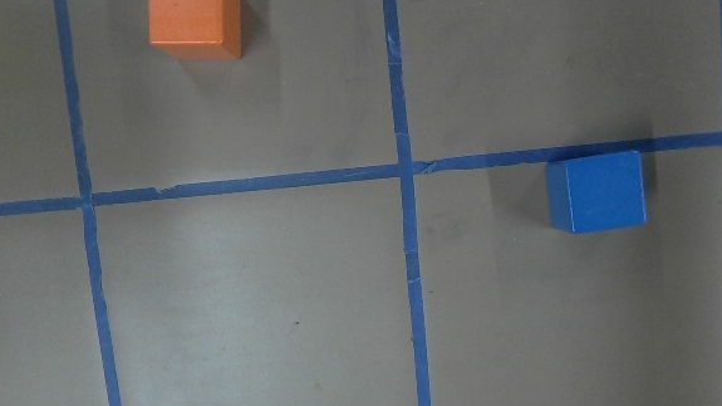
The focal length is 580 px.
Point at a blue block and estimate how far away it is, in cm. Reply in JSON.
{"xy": [595, 191], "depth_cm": 38.3}
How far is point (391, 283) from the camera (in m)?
0.446
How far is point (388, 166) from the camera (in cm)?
43.6
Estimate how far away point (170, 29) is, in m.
0.383
